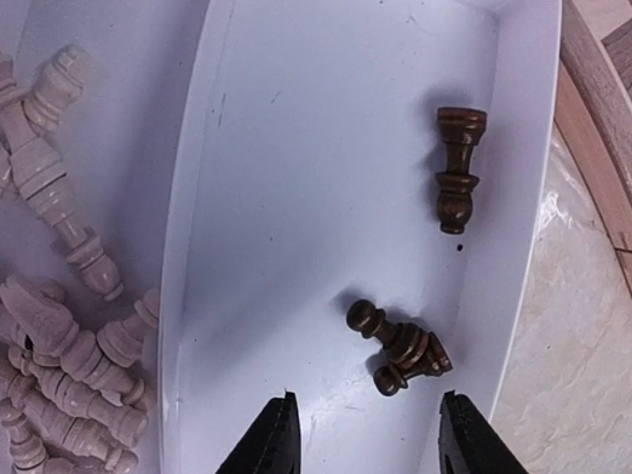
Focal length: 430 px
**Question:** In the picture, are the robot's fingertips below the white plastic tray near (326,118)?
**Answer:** yes

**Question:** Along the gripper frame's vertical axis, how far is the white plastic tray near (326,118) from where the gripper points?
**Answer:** up: 5cm

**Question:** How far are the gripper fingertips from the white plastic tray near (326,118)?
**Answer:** about 9cm

